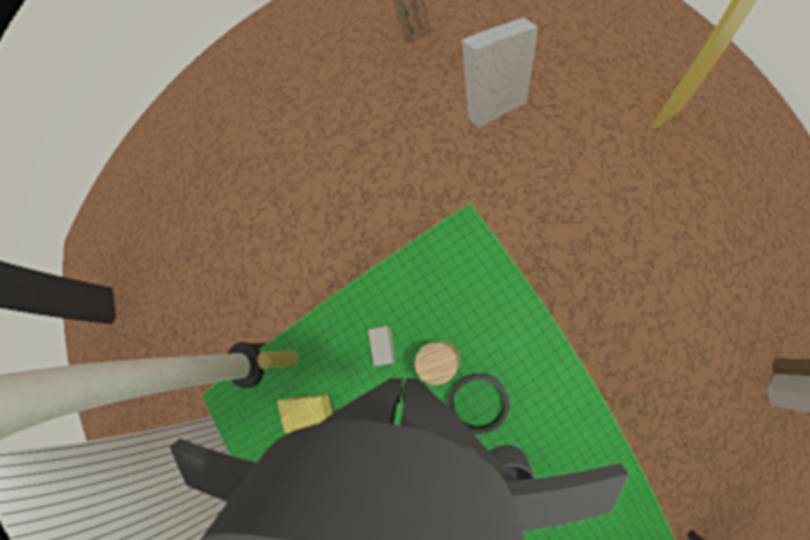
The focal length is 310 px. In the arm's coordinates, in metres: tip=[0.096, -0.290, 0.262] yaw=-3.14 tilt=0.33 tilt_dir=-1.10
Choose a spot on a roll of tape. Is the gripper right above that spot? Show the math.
Roll of tape: pixel (498, 420)
Where the gripper would land: (451, 349)
Gap right in the picture ≈ 0.068 m
Gap up in the picture ≈ -0.109 m
Picture right, in the arm's axes = (cos(yaw), sin(yaw)) = (cos(-3.14), sin(-3.14)) = (-1.000, -0.002)
Picture up, in the arm's axes = (-sin(yaw), cos(yaw)) = (0.002, -1.000)
Move = gap right * picture right + gap up * picture up = 0.068 * (-1.000, -0.002) + (-0.109) * (0.002, -1.000) = (-0.068, 0.109) m
Goal = tip + move = (0.096, -0.290) + (-0.068, 0.109) = (0.028, -0.181) m
Length of the move = sqrt((-0.068)^2 + 0.109^2) = 0.128 m
Lined up (within 0.02 m)? 0.128 >= 0.02, so no
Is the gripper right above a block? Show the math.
Block: pixel (382, 345)
Where the gripper would land: (451, 349)
Gap right in the picture ≈ -0.109 m
Gap up in the picture ≈ -0.001 m
Picture right, in the arm's axes = (cos(yaw), sin(yaw)) = (cos(-3.14), sin(-3.14)) = (-1.000, -0.002)
Picture up, in the arm's axes = (-sin(yaw), cos(yaw)) = (0.002, -1.000)
Move = gap right * picture right + gap up * picture up = -0.109 * (-1.000, -0.002) + (-0.001) * (0.002, -1.000) = (0.109, 0.001) m
Goal = tip + move = (0.096, -0.290) + (0.109, 0.001) = (0.205, -0.289) m
Length of the move = sqrt(0.109^2 + 0.001^2) = 0.109 m
Lined up (within 0.02 m)? 0.109 >= 0.02, so no
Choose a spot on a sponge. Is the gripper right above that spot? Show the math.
Sponge: pixel (304, 411)
Where the gripper would land: (451, 349)
Gap right in the picture ≈ -0.236 m
Gap up in the picture ≈ -0.118 m
Picture right, in the arm's axes = (cos(yaw), sin(yaw)) = (cos(-3.14), sin(-3.14)) = (-1.000, -0.002)
Picture up, in the arm's axes = (-sin(yaw), cos(yaw)) = (0.002, -1.000)
Move = gap right * picture right + gap up * picture up = -0.236 * (-1.000, -0.002) + (-0.118) * (0.002, -1.000) = (0.236, 0.118) m
Goal = tip + move = (0.096, -0.290) + (0.236, 0.118) = (0.332, -0.172) m
Length of the move = sqrt(0.236^2 + 0.118^2) = 0.264 m
Lined up (within 0.02 m)? 0.264 >= 0.02, so no
